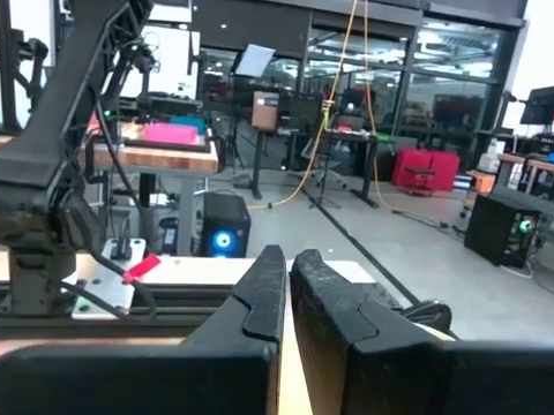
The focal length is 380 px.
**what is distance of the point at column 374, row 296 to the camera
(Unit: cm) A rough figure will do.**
45 centimeters from the camera.

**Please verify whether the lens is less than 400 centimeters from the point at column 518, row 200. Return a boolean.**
True

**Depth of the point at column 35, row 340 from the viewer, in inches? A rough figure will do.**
I'd estimate 13 inches.

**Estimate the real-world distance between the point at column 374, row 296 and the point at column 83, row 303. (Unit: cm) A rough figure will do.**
Roughly 32 centimeters.

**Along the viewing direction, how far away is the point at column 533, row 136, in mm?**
Roughly 3335 millimeters.

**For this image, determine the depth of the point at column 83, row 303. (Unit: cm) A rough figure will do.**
Depth: 35 centimeters.

